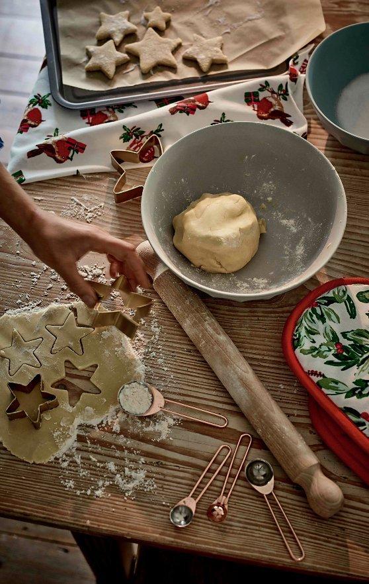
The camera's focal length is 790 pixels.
Query: I'd like the distance from the camera to the ball of dough. Report lengths in meters. Answer in JSON.
Result: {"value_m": 0.982}
Query: Tell me how far into the scene the rolling pin sits, measured from the camera. Report lengths in meters. Answer in JSON.
Result: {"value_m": 0.940}
Query: How far away from the viewer does pixel (81, 467) sit? Report lengths in meters. Answer in JSON.
Result: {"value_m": 0.929}
Query: How far are the ball of dough at (217, 232) and pixel (153, 362) from each other? Report lengths in meters. Answer in JSON.
Result: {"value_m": 0.181}
